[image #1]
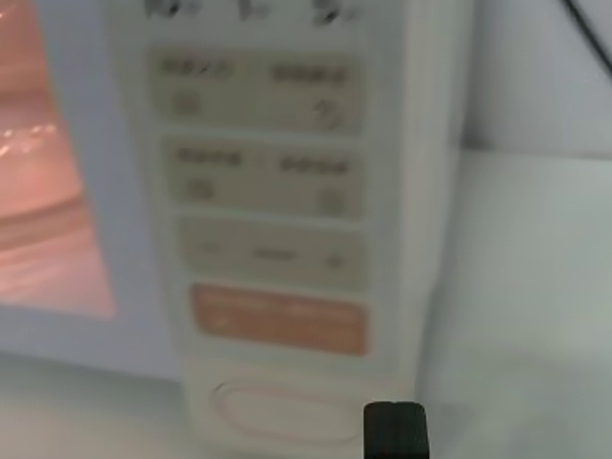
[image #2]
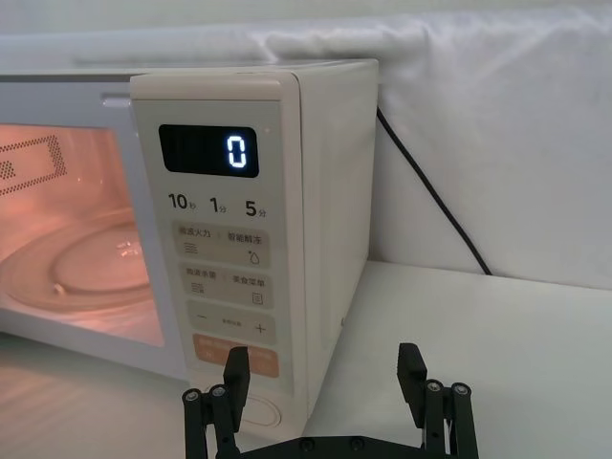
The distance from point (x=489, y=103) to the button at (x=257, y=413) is 36.9 cm.
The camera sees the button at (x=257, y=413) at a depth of 25.5 cm.
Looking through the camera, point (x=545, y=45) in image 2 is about 35.6 cm away.
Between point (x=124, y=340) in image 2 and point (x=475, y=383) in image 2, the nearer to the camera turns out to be point (x=124, y=340) in image 2.
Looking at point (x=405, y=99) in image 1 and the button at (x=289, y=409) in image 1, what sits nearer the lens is point (x=405, y=99) in image 1.
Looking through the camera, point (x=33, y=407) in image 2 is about 31.1 cm away.
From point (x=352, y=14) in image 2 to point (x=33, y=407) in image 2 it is 50.9 cm.
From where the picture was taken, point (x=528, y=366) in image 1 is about 30.5 cm away.
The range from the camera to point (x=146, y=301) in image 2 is 34.7 cm.
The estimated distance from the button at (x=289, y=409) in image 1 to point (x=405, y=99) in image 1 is 12.7 cm.
